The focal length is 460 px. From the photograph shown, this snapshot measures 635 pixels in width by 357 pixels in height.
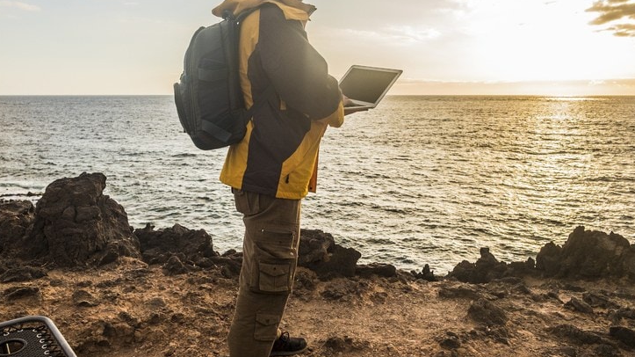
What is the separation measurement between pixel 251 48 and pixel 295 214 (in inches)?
40.8

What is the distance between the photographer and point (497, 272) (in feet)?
25.1

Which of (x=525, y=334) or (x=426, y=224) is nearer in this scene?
(x=525, y=334)

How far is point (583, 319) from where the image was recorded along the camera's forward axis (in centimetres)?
518

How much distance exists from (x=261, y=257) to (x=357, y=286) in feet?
10.5

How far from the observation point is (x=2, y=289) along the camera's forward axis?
5.17 metres

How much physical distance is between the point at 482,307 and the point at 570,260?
3067mm

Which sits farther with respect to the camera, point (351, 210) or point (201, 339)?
point (351, 210)

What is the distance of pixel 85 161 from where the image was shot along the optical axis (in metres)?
32.8

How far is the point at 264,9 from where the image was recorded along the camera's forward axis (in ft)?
8.40

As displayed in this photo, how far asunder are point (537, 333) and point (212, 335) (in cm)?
312

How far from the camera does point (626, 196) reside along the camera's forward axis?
23.7 m

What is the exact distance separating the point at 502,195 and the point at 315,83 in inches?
896

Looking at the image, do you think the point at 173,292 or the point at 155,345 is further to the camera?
the point at 173,292

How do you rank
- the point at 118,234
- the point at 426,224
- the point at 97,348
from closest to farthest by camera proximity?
the point at 97,348
the point at 118,234
the point at 426,224

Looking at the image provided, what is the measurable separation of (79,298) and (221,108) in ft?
11.6

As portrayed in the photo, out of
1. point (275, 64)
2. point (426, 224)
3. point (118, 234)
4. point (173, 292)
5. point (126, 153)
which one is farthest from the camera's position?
point (126, 153)

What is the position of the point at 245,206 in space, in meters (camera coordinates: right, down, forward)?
(-0.45, 0.17, 2.85)

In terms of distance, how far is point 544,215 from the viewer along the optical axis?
19.5m

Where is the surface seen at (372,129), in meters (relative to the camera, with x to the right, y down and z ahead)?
(8.53, -7.67, 72.74)

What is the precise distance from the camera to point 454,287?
5.85m

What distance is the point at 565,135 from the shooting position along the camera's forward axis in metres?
65.7

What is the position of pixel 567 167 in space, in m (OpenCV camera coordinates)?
(17.93, -0.84, 34.67)
